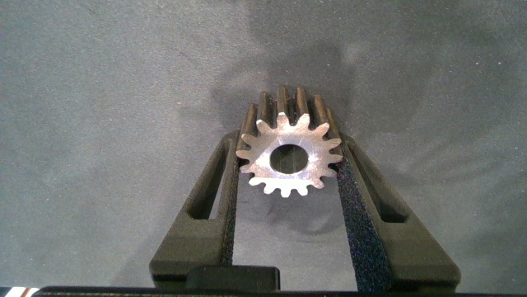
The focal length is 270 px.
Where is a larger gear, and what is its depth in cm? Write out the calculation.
Location: (299, 161)
Edge pixels: (271, 97), (303, 194)
Span in pixels = √((303 − 271)² + (194 − 97)²) = 102 px
True span ≈ 4.5 cm
Distance = focal length × true span ÷ span in pixels = 270 × 4.5 ÷ 102 = 11.9 cm
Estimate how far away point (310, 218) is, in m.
0.160
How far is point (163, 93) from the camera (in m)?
0.118
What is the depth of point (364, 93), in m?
0.113
